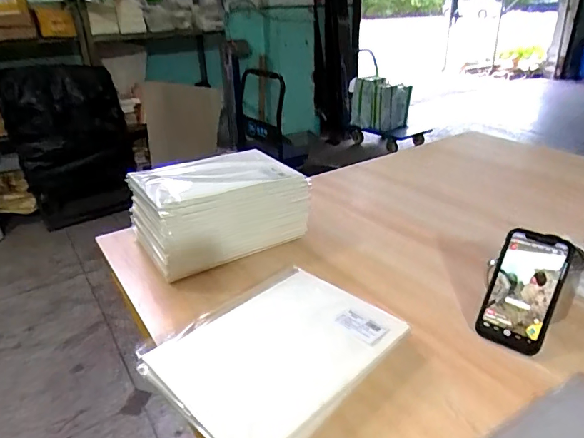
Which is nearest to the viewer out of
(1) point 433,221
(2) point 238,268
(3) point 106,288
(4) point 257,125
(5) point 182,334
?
(5) point 182,334

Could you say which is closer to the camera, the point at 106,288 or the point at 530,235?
the point at 530,235

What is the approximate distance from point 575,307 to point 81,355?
1666mm

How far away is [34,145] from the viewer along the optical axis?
2286 mm

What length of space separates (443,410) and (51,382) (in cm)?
155.0

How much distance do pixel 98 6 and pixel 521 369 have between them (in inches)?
102.49

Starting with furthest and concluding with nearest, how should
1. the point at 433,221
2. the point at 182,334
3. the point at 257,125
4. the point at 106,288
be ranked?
the point at 257,125, the point at 106,288, the point at 433,221, the point at 182,334

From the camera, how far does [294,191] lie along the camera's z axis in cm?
73.9

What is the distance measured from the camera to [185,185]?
687 millimetres

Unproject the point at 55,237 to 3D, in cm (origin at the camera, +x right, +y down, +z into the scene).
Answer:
(-139.2, 10.7, 249.2)

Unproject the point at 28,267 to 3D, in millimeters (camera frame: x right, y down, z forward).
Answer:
(-1301, 242, 2096)

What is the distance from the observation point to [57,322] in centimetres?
178.0

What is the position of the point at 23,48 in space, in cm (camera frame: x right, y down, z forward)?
(-128.9, -81.7, 203.3)

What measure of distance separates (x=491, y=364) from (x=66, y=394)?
4.899ft

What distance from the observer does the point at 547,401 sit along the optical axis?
464 millimetres

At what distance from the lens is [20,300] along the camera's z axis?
1926 millimetres

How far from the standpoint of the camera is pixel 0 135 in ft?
7.784

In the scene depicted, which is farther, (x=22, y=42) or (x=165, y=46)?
(x=165, y=46)

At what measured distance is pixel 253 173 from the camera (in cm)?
75.2

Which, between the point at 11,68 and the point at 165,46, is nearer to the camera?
the point at 11,68

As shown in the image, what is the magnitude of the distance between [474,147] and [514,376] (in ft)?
2.476

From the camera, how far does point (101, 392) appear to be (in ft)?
4.914

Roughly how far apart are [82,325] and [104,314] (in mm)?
94
